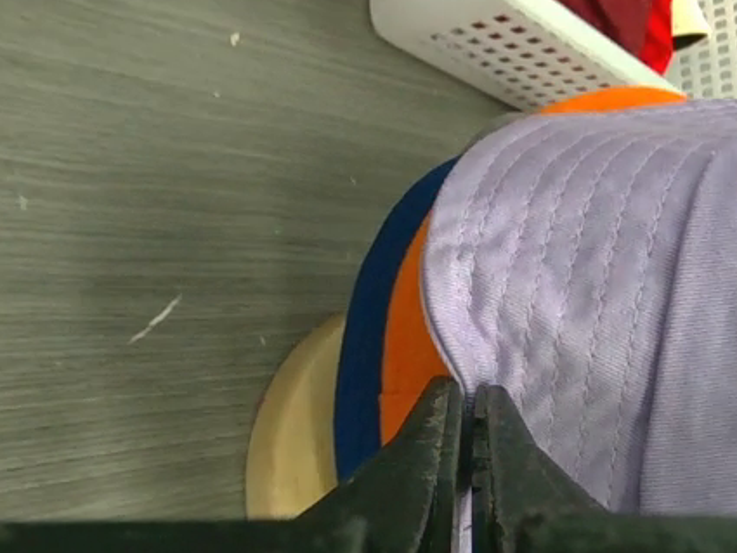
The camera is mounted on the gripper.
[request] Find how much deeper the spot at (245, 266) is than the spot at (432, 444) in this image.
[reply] 20 cm.
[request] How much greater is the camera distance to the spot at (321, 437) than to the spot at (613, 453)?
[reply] 14 cm.
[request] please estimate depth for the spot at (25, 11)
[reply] 27 cm.
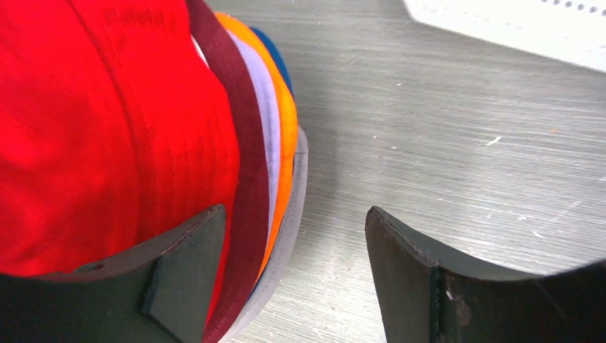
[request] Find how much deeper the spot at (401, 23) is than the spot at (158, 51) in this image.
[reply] 18 cm.
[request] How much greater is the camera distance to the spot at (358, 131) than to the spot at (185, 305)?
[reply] 21 cm.
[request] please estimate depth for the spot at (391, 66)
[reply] 31 cm.
